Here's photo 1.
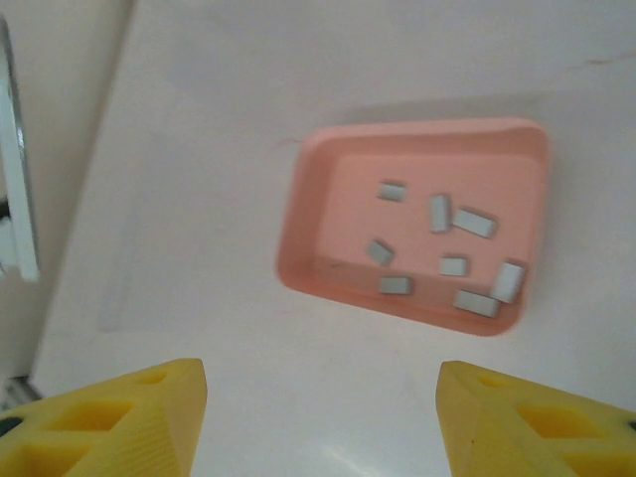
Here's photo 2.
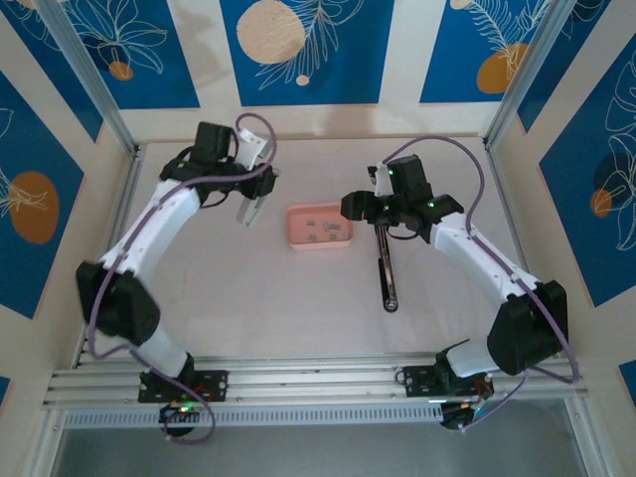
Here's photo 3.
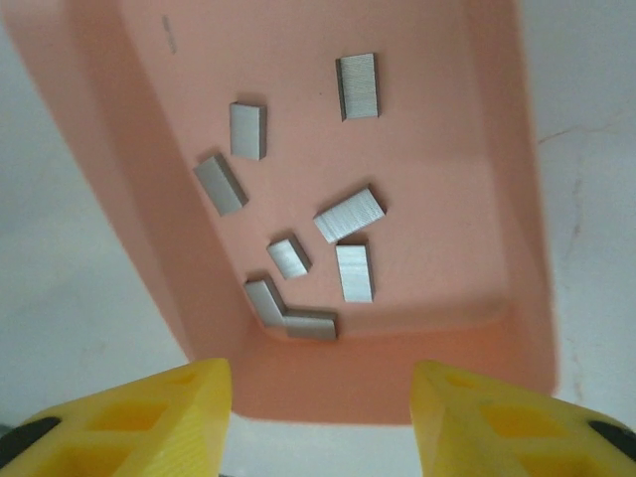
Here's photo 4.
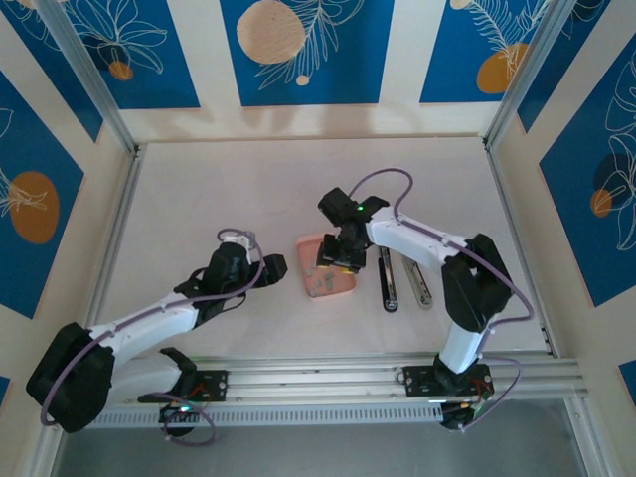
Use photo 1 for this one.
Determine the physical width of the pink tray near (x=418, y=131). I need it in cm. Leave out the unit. 18.4
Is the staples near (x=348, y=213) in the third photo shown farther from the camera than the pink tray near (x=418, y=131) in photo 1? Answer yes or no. no
